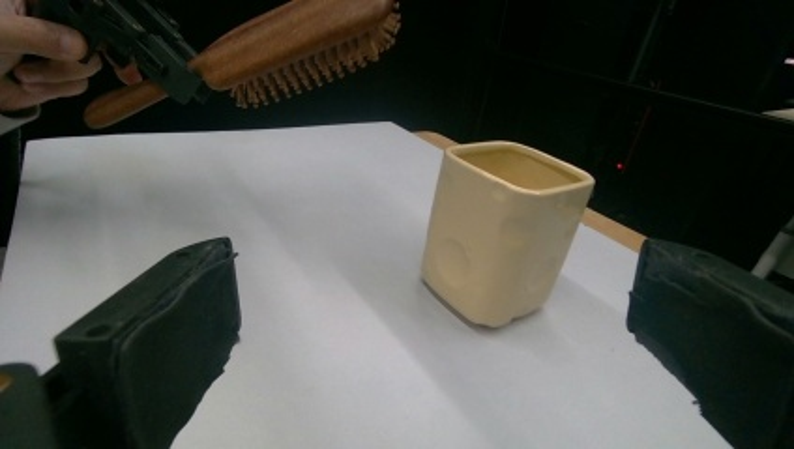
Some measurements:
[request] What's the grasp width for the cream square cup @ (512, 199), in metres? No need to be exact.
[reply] 0.10
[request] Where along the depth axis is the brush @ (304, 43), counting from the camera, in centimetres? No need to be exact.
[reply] 25
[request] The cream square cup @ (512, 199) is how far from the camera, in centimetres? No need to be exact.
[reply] 23
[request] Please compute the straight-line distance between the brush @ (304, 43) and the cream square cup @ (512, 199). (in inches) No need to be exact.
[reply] 6
